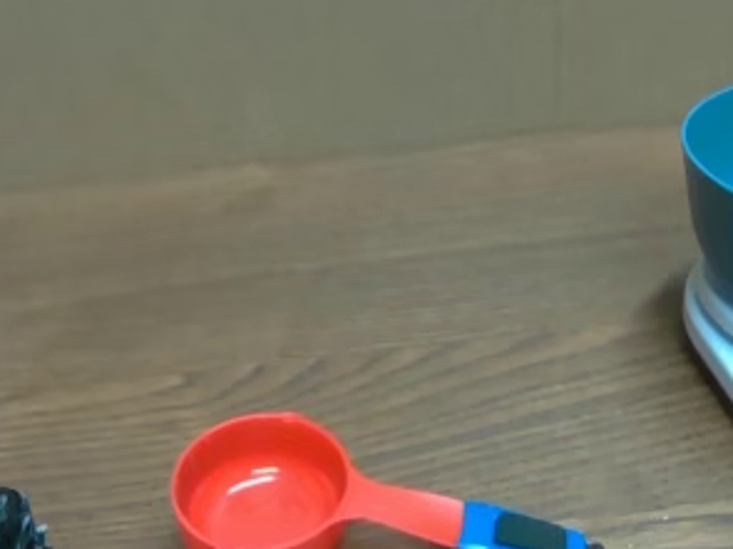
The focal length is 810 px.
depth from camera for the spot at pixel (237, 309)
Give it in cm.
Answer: 45.1 centimeters
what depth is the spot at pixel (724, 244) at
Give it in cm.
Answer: 31.4 centimeters
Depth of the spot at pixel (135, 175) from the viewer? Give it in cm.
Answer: 62.3 centimeters
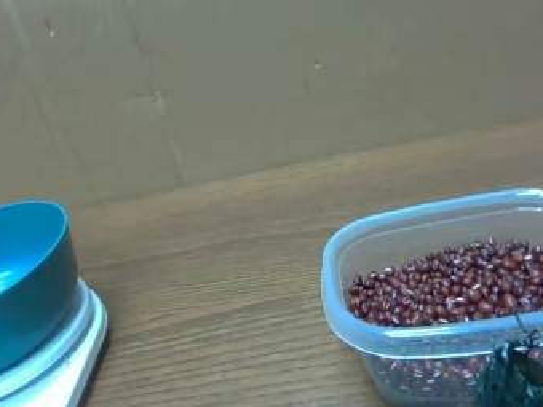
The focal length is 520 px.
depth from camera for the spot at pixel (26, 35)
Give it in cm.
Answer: 58.0 centimeters
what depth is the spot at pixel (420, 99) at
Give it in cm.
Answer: 59.6 centimeters
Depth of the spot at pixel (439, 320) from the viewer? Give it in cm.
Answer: 29.5 centimeters
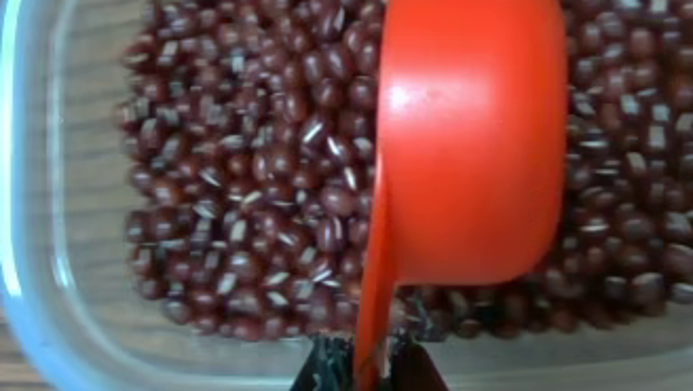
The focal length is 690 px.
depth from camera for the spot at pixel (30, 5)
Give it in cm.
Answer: 13.8 centimeters
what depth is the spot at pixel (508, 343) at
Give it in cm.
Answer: 18.4 centimeters
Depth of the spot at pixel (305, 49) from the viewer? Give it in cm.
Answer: 15.4 centimeters
